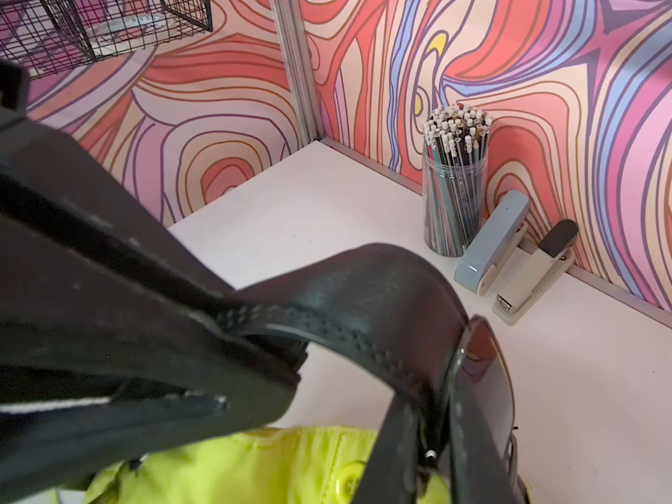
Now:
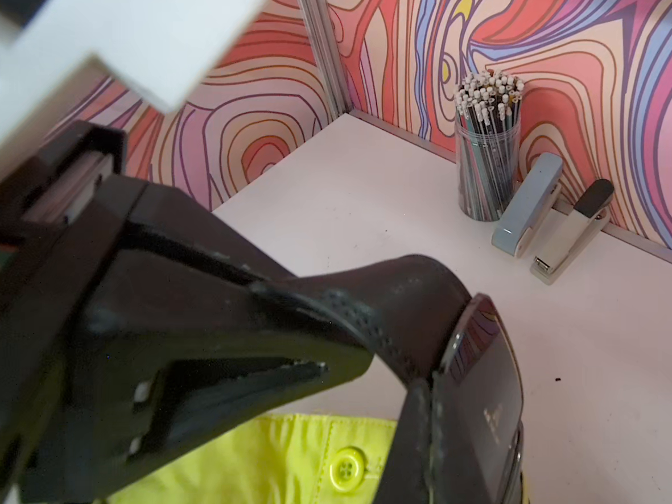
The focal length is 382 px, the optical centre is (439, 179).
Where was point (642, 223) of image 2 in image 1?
[606, 266]
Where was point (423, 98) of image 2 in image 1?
[394, 130]
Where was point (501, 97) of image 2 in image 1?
[468, 130]
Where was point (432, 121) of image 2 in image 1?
[402, 153]
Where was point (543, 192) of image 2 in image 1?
[509, 229]
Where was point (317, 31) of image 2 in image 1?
[293, 57]
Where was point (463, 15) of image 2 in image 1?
[437, 51]
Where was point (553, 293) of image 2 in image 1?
[516, 334]
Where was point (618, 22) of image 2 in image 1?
[583, 66]
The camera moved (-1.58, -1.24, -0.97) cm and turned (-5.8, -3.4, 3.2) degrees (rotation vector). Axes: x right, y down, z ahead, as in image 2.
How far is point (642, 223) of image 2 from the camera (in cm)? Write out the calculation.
Same point in image 1: (606, 266)
Lens distortion: small
With the camera's turn undone = (606, 266) rotated by (5.8, 3.4, -3.2) degrees = (634, 218)
Disparity in x = 634 - 642 = -8 px, too small to triangulate
Depth: about 53.9 cm
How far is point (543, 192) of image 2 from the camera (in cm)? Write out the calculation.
Same point in image 1: (509, 229)
Lens distortion: small
With the camera's turn undone = (509, 229) rotated by (5.8, 3.4, -3.2) degrees = (534, 186)
Disparity in x = 534 - 543 = -9 px, too small to triangulate
Depth: about 52.1 cm
